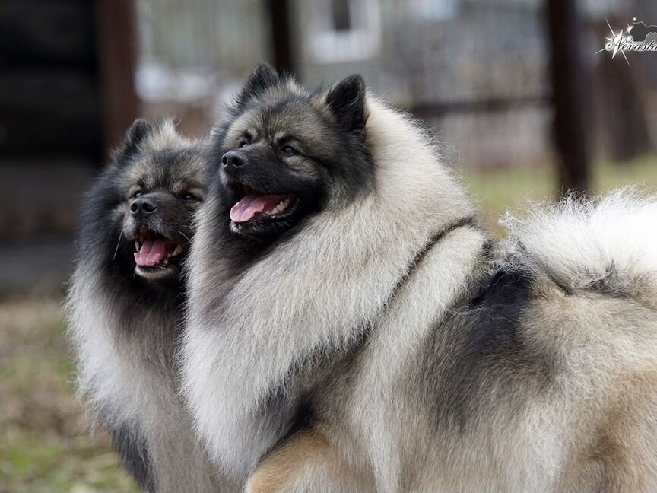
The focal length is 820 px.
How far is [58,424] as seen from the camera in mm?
5879

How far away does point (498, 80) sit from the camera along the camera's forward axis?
305 inches

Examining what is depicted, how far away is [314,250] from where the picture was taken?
303cm

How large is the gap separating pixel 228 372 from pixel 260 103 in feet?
3.52

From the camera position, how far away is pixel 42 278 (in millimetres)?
8891

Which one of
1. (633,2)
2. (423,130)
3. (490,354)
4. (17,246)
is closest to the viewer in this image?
(490,354)

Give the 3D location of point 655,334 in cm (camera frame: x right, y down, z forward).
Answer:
(109, 29, 273)

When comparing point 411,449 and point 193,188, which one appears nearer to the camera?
point 411,449

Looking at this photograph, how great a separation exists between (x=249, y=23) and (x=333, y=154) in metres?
8.56

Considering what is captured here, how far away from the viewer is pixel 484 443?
9.16 ft

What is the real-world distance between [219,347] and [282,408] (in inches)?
13.3

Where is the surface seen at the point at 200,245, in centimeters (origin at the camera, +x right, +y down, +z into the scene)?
(-52, 0, 330)

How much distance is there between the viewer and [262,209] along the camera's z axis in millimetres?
3098

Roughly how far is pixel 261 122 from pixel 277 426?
116 cm

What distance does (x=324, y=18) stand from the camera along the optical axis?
18594 mm

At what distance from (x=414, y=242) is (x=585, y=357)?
2.37ft

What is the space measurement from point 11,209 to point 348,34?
10120mm

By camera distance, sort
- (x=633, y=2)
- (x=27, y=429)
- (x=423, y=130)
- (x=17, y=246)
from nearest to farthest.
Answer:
1. (x=423, y=130)
2. (x=27, y=429)
3. (x=17, y=246)
4. (x=633, y=2)

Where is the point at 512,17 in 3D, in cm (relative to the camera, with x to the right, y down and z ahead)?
(203, -252, 901)

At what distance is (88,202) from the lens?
3777 millimetres

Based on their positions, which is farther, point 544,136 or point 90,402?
point 544,136

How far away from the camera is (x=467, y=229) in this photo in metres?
3.12

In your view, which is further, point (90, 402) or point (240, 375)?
point (90, 402)
